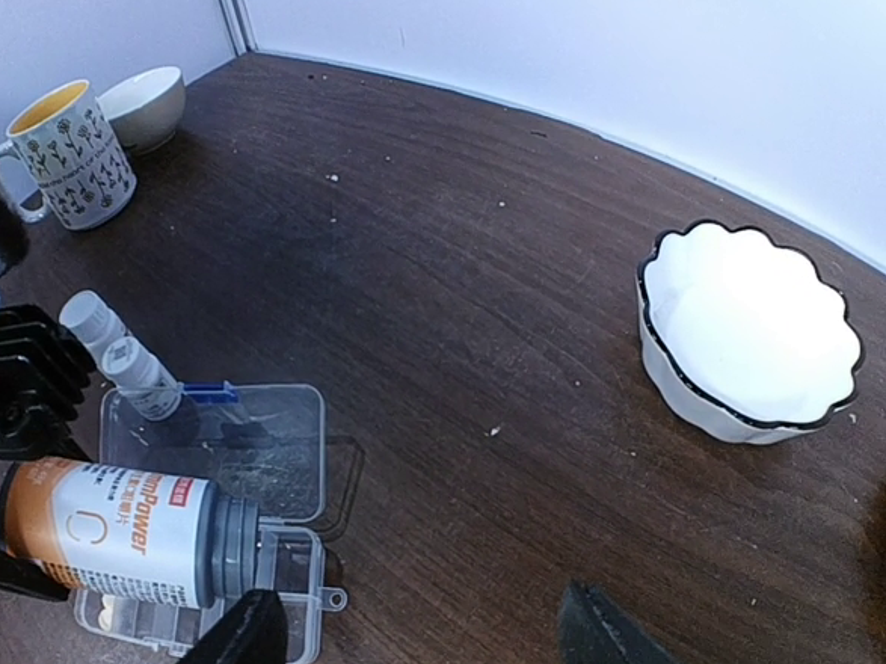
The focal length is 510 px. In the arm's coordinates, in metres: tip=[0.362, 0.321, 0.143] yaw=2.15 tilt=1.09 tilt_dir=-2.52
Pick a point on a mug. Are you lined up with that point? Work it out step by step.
Mug: at (65, 141)
Where the gripper would land if lowered straight down: (449, 654)
Error right in the picture ≈ -0.290 m
Error up in the picture ≈ 0.327 m
Picture right, in the arm's axes = (cos(yaw), sin(yaw)) = (cos(2.15), sin(2.15)) = (-0.547, 0.837)
Picture up, in the arm's axes = (-sin(yaw), cos(yaw)) = (-0.837, -0.547)
Move = error right · picture right + error up · picture up = -0.290 · (-0.547, 0.837) + 0.327 · (-0.837, -0.547) = (-0.115, -0.422) m
Target = tip + move = (0.362, 0.321) + (-0.115, -0.422) = (0.247, -0.101) m
Distance to move = √((-0.115)² + (-0.422)²) = 0.437 m
Lined up (within 0.02 m)? 0.437 ≥ 0.02, so no
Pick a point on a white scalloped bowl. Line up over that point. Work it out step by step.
White scalloped bowl: at (753, 353)
Where the gripper would land if lowered straight down: (449, 654)
Error right in the picture ≈ 0.188 m
Error up in the picture ≈ 0.136 m
Picture right, in the arm's axes = (cos(yaw), sin(yaw)) = (cos(2.15), sin(2.15)) = (-0.547, 0.837)
Picture up, in the arm's axes = (-sin(yaw), cos(yaw)) = (-0.837, -0.547)
Move = error right · picture right + error up · picture up = 0.188 · (-0.547, 0.837) + 0.136 · (-0.837, -0.547) = (-0.217, 0.083) m
Target = tip + move = (0.362, 0.321) + (-0.217, 0.083) = (0.145, 0.404) m
Distance to move = √((-0.217)² + 0.083²) = 0.232 m
Lined up before moving (within 0.02 m)? 0.232 ≥ 0.02, so no
